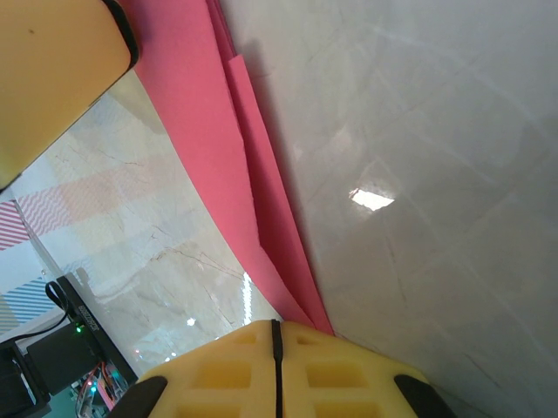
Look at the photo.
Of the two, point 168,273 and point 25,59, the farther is point 168,273.
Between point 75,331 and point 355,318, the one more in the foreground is point 355,318.
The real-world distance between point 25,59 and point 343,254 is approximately 0.07m.
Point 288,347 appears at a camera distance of 0.07m.
